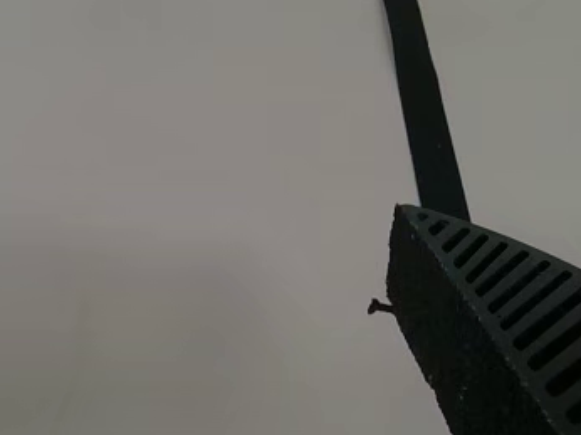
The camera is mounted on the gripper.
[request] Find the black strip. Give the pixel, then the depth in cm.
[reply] [413, 49], 43.3 cm
